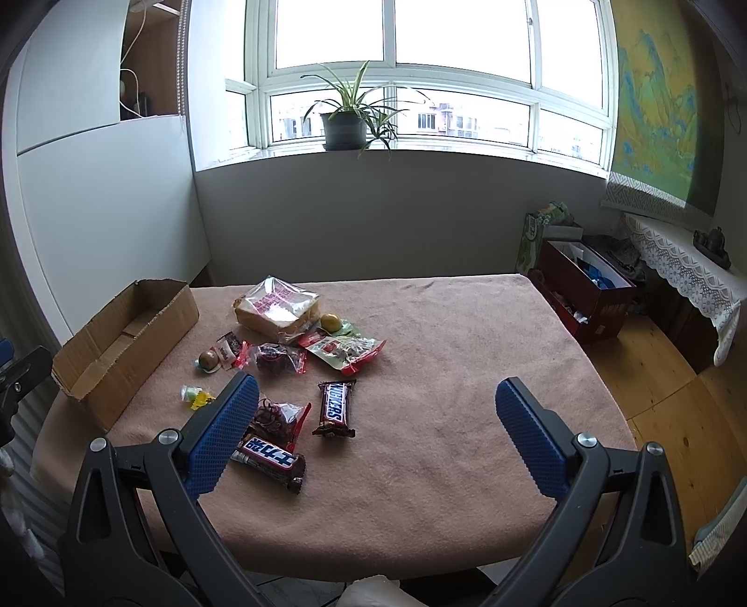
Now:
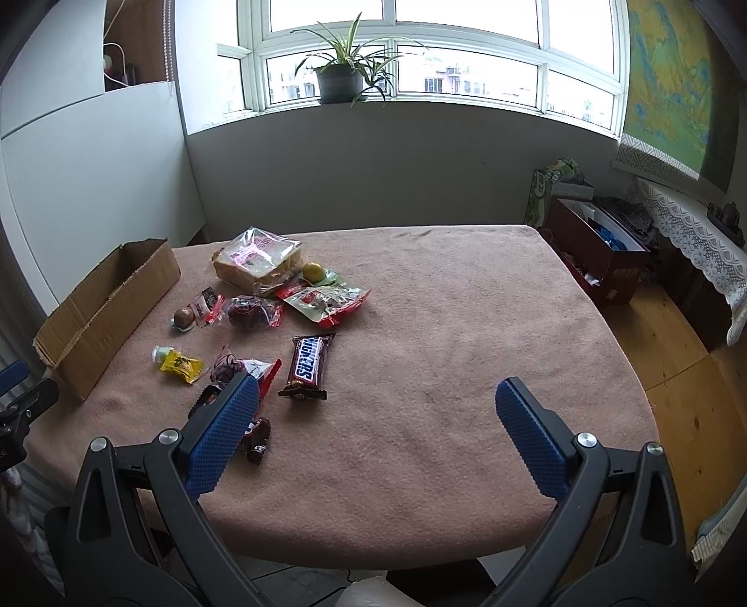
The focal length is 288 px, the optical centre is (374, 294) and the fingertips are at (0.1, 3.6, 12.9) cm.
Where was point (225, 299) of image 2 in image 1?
[250, 346]
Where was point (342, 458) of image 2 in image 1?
[371, 485]
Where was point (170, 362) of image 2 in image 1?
[200, 402]
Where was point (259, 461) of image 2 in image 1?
[298, 490]
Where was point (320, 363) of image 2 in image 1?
[346, 406]
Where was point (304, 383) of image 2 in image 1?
[335, 424]
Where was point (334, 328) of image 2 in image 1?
[354, 375]
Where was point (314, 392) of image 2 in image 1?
[344, 431]
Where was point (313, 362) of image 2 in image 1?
[341, 405]
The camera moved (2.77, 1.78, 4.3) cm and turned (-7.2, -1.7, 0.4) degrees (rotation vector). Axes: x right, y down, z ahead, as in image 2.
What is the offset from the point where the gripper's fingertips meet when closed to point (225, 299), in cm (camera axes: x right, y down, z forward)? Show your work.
Match in image 1: (250, 346)
Lens distortion: too large to triangulate
Estimated depth ~ 30.2 cm
Right of the camera ~ -17.2 cm
Down from the camera ~ 0.6 cm
Offset = (right, down, depth) - fingertips = (-17.2, 0.6, 30.2) - (0.1, 3.6, 12.9) = (-17.3, -3.0, 17.3) cm
Between the fingers? no
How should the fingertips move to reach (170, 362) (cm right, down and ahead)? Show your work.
Match in image 1: (200, 402)
Lens distortion: too large to triangulate
Estimated depth ~ 23.6 cm
Right of the camera ~ -21.1 cm
Down from the camera ~ 7.0 cm
Offset = (right, down, depth) - fingertips = (-21.1, 7.0, 23.6) - (0.1, 3.6, 12.9) = (-21.2, 3.4, 10.7) cm
Between the fingers? no
